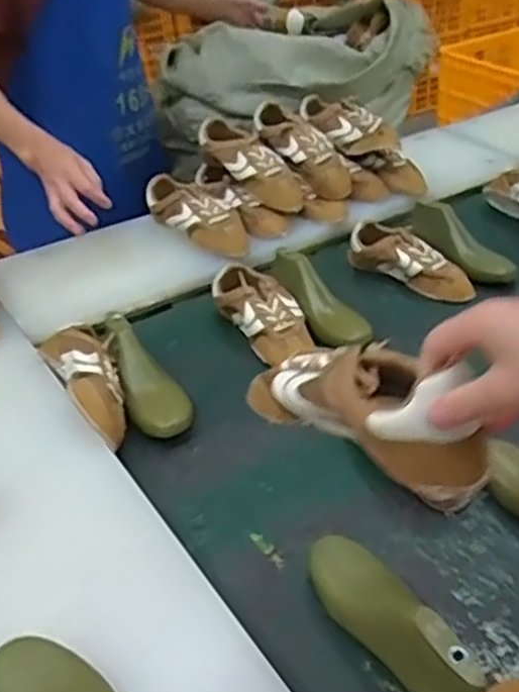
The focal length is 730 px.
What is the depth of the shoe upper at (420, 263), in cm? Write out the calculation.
Edge pixels: (350, 238), (475, 291)
Physical size ≈ 22.0 cm
Size in the image = √((475 - 350)² + (291 - 238)²) = 136 px
Depth = focal length · physical size / size in the image = 730 · 22.0 / 136 = 118.1 cm
